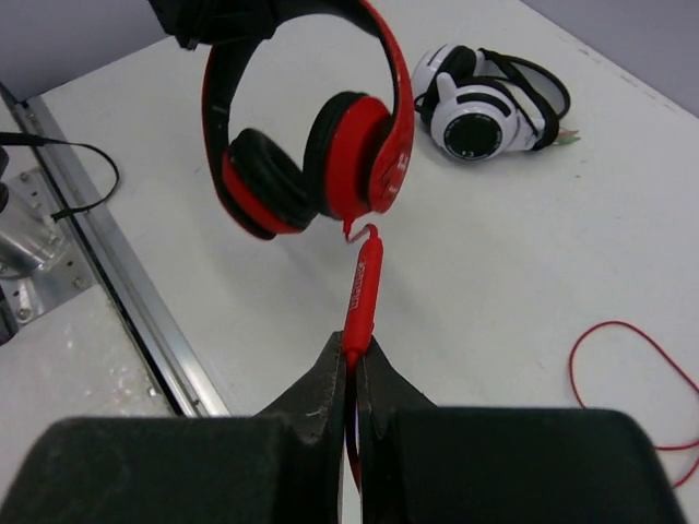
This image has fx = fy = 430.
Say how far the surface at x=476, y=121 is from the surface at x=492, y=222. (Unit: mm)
115 mm.
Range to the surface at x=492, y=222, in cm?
50.2 cm.
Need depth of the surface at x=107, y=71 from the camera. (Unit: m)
0.616 m.
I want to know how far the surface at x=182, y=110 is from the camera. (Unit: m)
0.581 m.
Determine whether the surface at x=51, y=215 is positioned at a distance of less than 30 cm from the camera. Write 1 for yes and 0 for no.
0
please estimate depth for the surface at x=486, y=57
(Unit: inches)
22.0 in.
